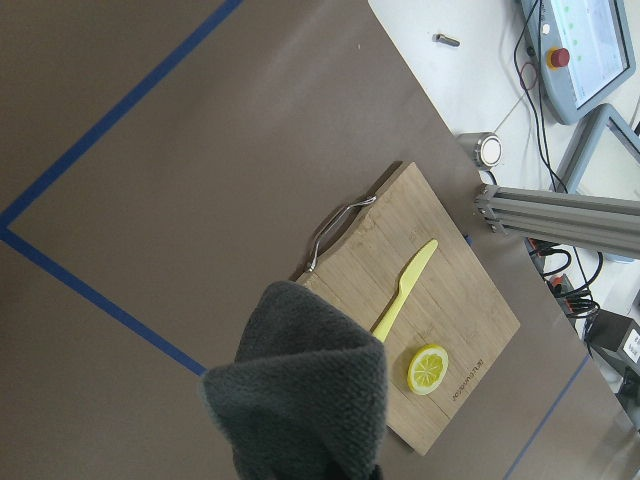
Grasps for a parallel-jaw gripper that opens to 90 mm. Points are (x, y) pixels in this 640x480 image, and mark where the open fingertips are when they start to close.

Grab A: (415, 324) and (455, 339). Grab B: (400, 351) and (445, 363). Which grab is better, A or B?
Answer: B

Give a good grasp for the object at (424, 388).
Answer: [[403, 395], [437, 335]]

